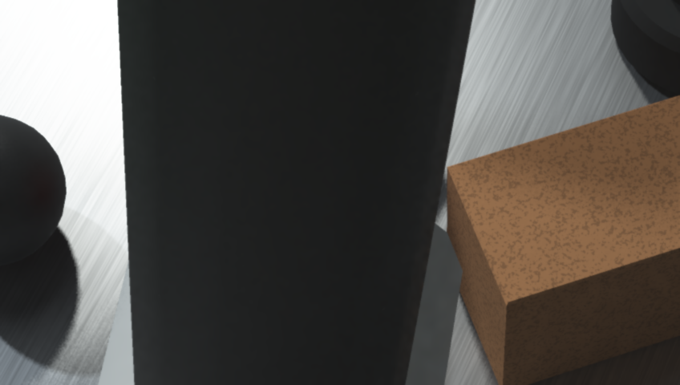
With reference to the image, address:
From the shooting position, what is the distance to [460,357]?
0.860 m

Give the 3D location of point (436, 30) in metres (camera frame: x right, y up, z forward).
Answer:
(0.020, 0.034, 0.492)

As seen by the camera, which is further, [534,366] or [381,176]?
[534,366]

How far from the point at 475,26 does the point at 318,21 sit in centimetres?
47.7

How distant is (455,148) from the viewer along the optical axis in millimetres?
908

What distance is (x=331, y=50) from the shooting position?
0.476 meters

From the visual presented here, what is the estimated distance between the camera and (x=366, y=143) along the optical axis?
1.683 ft

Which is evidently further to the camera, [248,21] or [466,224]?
[466,224]

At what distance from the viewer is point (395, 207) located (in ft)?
1.805

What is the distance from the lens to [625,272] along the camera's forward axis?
2.635 feet

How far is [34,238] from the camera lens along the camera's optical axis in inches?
33.86

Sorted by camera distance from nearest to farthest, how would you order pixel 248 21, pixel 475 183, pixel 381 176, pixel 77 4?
pixel 248 21 → pixel 381 176 → pixel 475 183 → pixel 77 4

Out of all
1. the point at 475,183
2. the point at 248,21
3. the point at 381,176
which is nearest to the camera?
the point at 248,21

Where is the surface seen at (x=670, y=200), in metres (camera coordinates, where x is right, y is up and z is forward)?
(0.115, -0.003, 0.813)

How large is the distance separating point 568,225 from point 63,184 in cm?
19.2

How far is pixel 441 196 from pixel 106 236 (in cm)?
12.9

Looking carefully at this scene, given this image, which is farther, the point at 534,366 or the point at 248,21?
the point at 534,366

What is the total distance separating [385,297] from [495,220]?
0.225 metres

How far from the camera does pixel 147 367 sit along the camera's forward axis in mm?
647

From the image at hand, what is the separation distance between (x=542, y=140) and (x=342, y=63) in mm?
353

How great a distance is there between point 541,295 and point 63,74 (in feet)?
0.784

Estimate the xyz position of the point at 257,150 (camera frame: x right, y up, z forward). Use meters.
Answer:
(-0.018, 0.009, 0.511)

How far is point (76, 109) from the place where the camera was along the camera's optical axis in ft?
3.031
